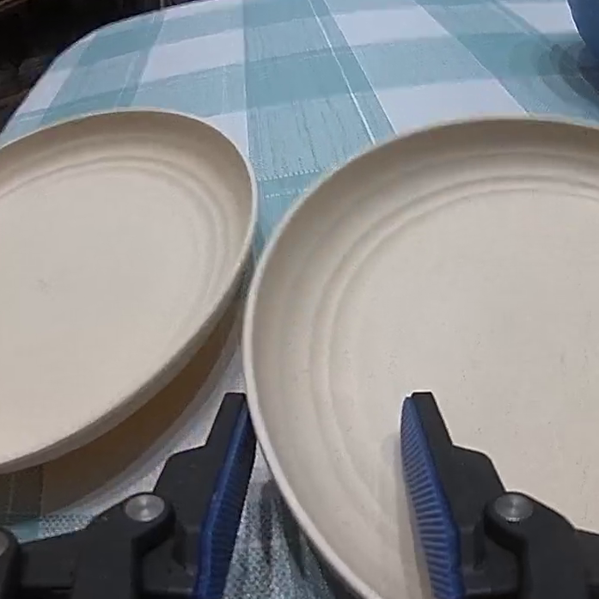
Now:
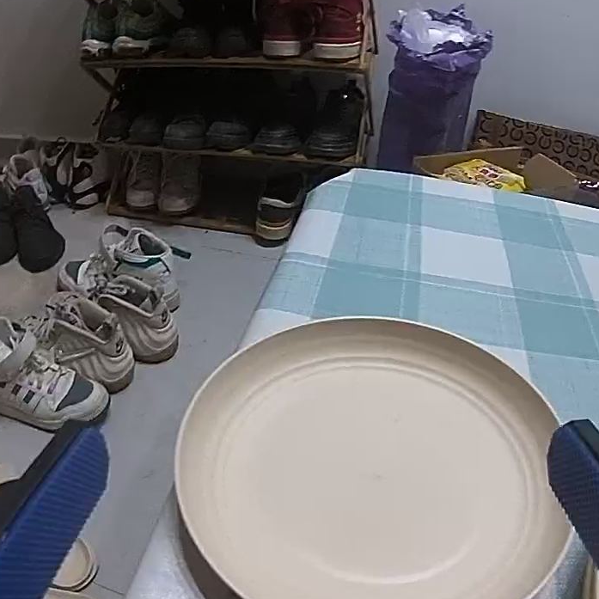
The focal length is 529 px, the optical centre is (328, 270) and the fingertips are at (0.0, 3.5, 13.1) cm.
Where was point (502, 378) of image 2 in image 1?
[181, 132]
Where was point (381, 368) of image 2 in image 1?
[57, 178]
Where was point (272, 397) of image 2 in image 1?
out of view
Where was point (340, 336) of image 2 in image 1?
[15, 164]
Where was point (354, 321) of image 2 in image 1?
[27, 141]
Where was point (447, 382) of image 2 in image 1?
[127, 163]
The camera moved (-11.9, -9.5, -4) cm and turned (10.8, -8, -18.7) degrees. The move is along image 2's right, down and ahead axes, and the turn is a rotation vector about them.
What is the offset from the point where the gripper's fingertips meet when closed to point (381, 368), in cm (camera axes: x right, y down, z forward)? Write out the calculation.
In image 1: (57, 178)
Lens distortion: too large to triangulate
Depth ≈ 31.0 cm
Right of the camera = (x - centre x) × depth / focal length = (381 - 328) × 31.0 / 529 = 3.1 cm
Down from the camera = (y - centre y) × depth / focal length = (368 - 270) × 31.0 / 529 = 5.7 cm
Offset = (right, down, depth) - fingertips = (3.1, 5.7, 31.0) - (0.0, 3.5, 13.1) = (3.1, 2.2, 17.9) cm
Would the fingertips close on that exact spot? no
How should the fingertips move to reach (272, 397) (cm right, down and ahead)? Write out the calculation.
In image 1: out of view, so can't triangulate
Depth ≈ 28.4 cm
Right of the camera ≈ -3.1 cm
Down from the camera ≈ 7.0 cm
Offset = (right, down, depth) - fingertips = (-3.1, 7.0, 28.4) - (0.0, 3.5, 13.1) = (-3.1, 3.5, 15.3) cm
Would the fingertips close on that exact spot? no
